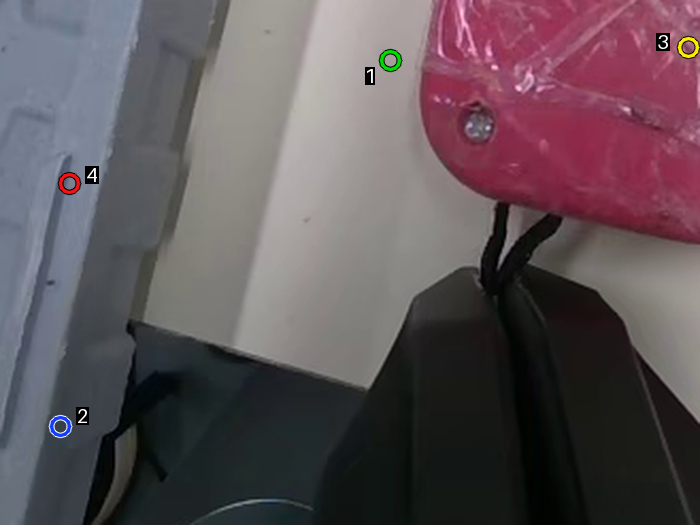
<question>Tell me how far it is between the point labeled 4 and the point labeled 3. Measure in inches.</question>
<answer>Approx. 3 in</answer>
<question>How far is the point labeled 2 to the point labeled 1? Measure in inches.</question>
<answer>Approx. 2 in</answer>
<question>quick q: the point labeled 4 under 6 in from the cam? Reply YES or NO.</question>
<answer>YES</answer>
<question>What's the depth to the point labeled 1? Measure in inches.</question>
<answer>Approx. 4 in</answer>
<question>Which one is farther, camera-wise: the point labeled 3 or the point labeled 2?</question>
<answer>The point labeled 2</answer>
